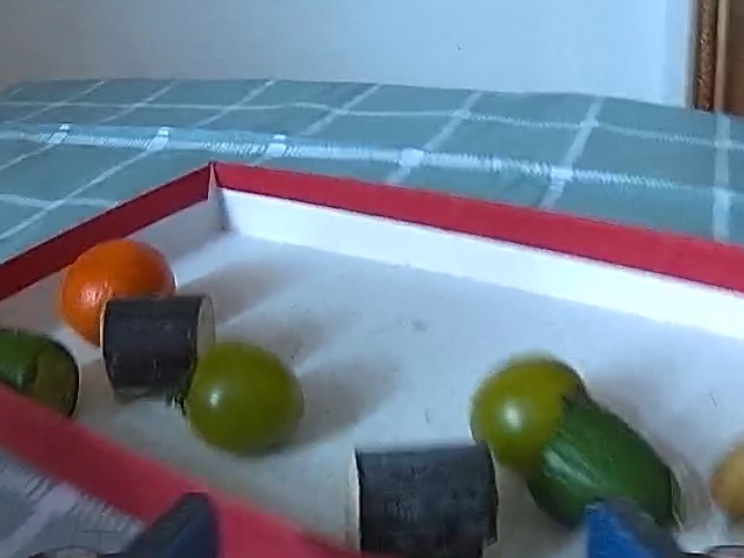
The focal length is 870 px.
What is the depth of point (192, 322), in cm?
26.7
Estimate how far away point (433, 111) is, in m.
0.59
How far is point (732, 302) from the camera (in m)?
0.30
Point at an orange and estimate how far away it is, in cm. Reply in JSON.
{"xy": [119, 270], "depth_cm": 29.9}
